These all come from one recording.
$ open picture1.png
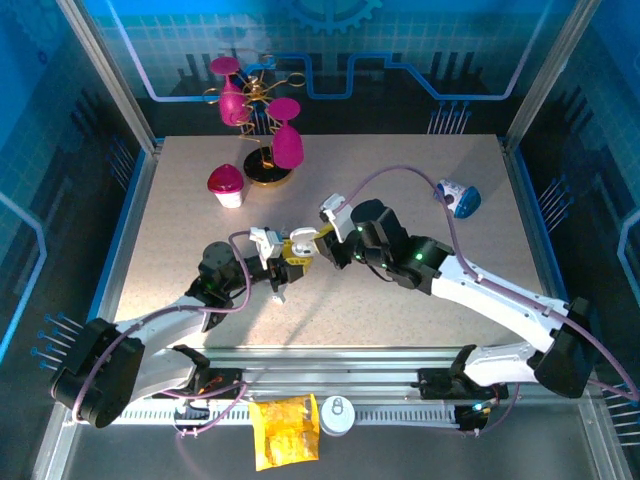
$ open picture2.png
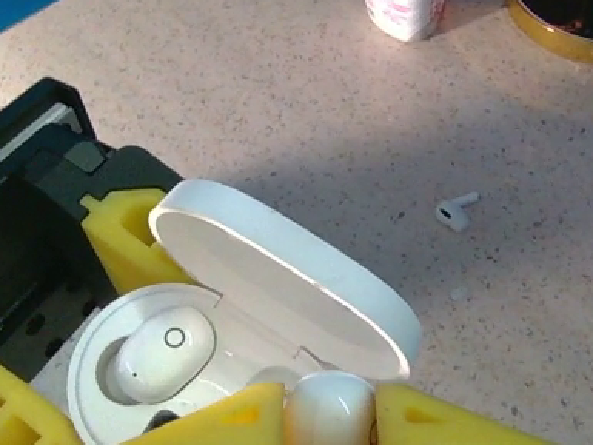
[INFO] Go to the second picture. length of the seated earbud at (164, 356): 2.4 cm
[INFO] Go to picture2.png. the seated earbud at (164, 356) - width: 1.5 cm
